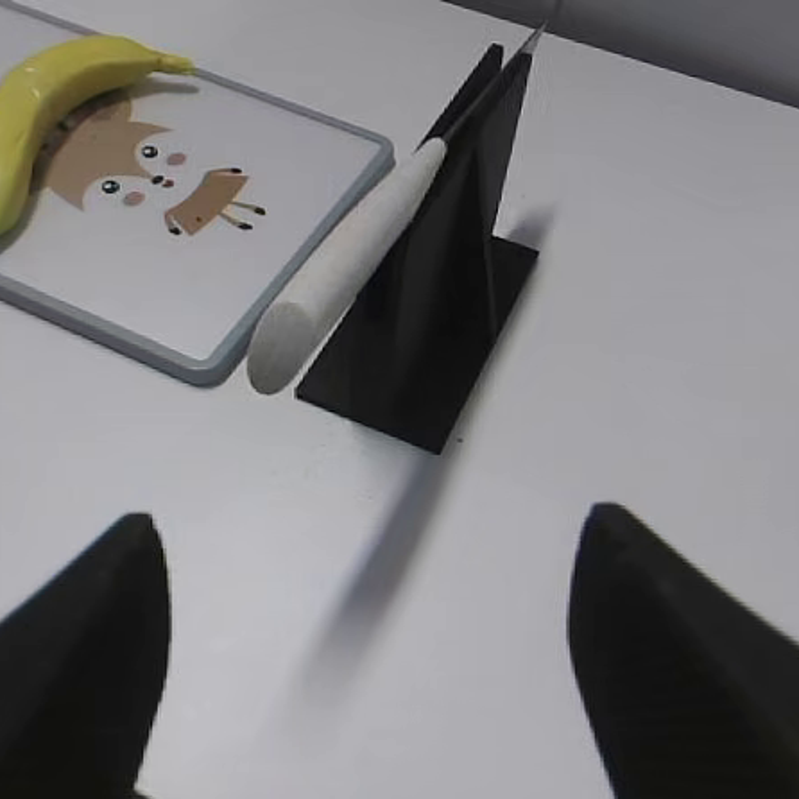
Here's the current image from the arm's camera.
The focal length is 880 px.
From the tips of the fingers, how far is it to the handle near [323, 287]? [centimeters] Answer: 16.8 cm
